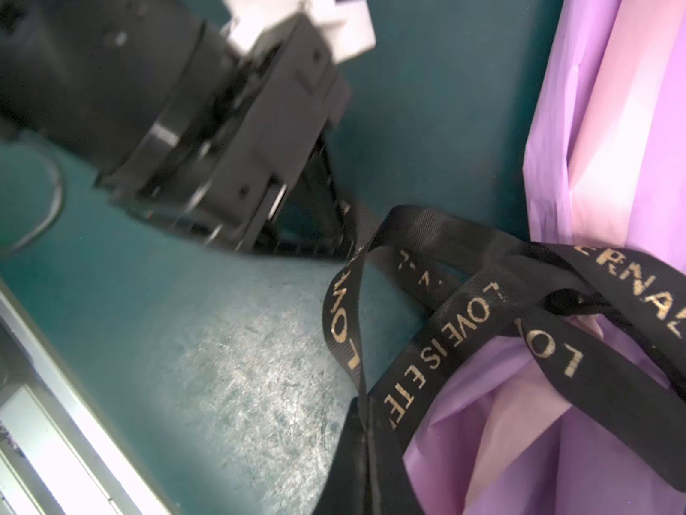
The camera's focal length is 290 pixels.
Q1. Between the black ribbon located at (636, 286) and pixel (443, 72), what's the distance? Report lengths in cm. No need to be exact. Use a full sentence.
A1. Pixel (443, 72) lies at a distance from the black ribbon located at (636, 286) of about 16 cm.

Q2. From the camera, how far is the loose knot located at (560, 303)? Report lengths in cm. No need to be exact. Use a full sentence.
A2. Measured from the camera, the loose knot located at (560, 303) is 12 cm away.

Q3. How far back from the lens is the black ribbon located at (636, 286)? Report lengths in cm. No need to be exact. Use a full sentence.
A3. The black ribbon located at (636, 286) has a depth from the camera of 10 cm.

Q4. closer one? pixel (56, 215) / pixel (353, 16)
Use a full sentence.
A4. Between pixel (56, 215) and pixel (353, 16), the one that comes first in depth is pixel (353, 16).

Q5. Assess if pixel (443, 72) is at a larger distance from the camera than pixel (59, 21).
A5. Yep

